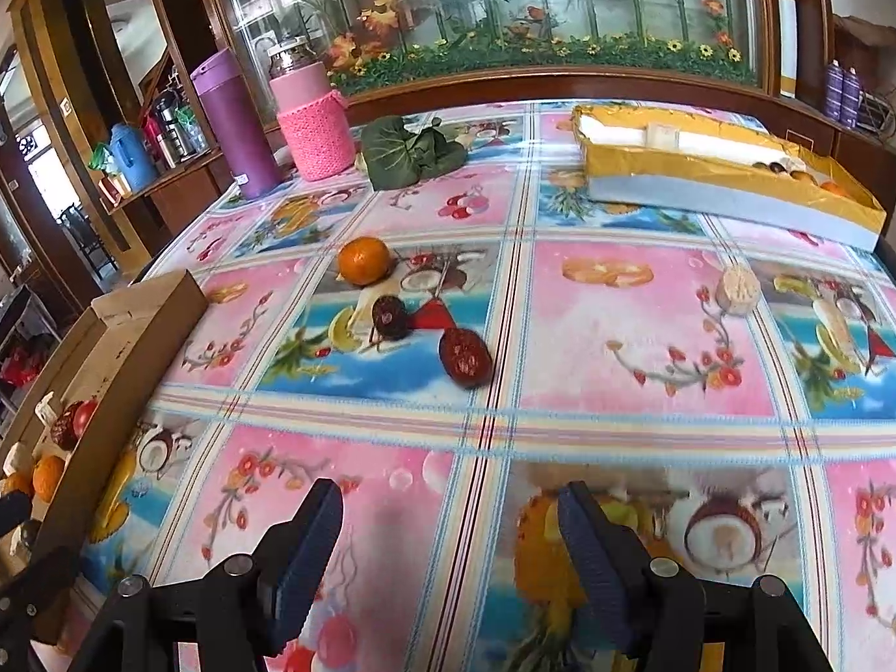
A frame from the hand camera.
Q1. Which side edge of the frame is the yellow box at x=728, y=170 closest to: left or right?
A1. Right

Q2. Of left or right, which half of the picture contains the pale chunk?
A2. Right

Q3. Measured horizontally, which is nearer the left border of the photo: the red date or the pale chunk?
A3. The red date

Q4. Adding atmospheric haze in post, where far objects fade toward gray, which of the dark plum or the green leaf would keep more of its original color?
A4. The dark plum

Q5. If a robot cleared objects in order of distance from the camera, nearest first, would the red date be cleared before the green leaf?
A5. Yes

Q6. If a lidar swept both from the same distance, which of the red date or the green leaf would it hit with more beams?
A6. The green leaf

